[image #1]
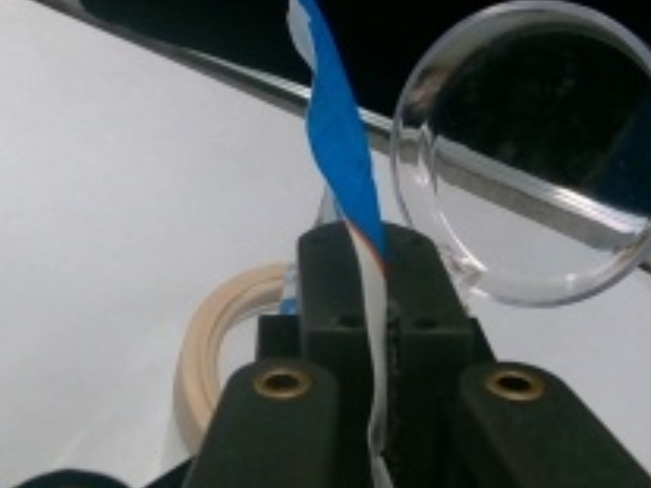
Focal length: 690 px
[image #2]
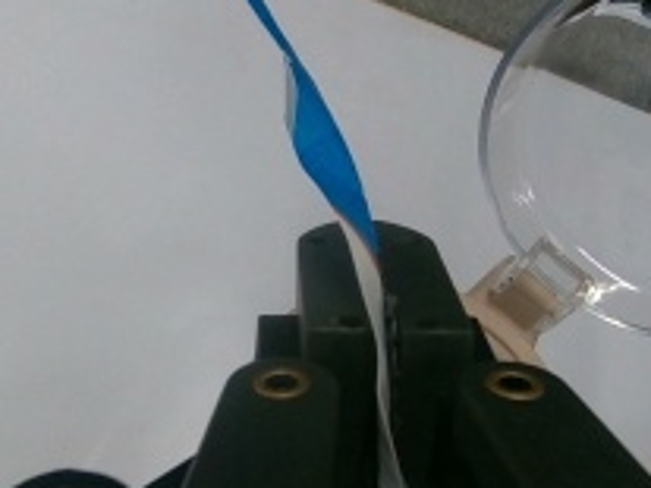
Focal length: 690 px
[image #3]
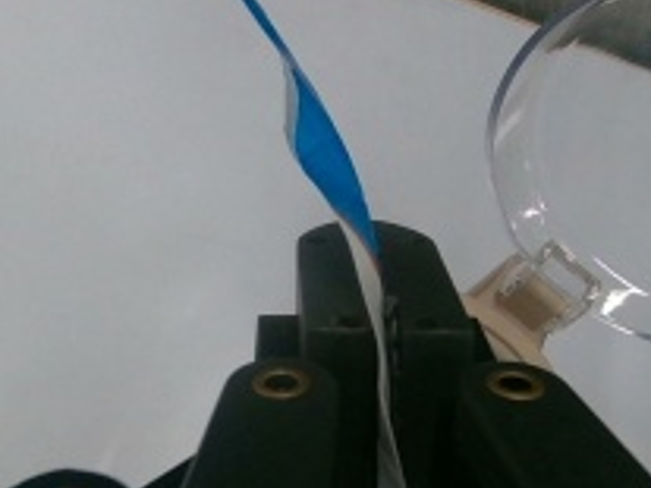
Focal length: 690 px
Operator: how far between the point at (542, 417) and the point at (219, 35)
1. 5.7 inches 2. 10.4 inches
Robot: 2.
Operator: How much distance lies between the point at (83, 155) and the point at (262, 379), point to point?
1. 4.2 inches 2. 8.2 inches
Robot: 2.
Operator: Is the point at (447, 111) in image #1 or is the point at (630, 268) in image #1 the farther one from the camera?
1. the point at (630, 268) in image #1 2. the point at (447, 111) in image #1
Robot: 2.
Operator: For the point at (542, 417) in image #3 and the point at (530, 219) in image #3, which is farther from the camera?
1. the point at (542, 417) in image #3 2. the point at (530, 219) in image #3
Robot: 2.
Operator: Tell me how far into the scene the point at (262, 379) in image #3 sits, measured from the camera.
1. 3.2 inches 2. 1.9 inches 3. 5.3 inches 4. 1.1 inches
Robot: 1.
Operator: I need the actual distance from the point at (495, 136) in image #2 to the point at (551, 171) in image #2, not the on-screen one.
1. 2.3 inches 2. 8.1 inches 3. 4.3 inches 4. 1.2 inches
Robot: 2.
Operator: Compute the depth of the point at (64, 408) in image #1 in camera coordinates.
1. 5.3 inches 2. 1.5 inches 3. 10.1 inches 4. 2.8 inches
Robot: 3.
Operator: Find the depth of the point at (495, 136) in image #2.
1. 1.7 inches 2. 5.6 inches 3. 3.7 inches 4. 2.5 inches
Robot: 2.
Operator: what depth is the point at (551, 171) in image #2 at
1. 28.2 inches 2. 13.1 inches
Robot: 2.
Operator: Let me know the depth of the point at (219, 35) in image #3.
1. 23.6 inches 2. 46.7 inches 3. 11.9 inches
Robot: 3.
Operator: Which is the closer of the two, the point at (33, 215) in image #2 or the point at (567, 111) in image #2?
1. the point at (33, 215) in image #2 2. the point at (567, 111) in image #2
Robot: 1.
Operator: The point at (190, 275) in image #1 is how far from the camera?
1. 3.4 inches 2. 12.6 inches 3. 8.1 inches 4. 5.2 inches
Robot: 2.
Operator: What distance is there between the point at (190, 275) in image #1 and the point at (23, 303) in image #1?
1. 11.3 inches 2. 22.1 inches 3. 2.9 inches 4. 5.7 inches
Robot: 3.
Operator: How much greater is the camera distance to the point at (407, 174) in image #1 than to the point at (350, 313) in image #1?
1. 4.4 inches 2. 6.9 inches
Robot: 1.
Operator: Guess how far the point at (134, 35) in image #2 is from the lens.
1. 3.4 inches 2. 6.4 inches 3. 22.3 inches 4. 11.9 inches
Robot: 4.
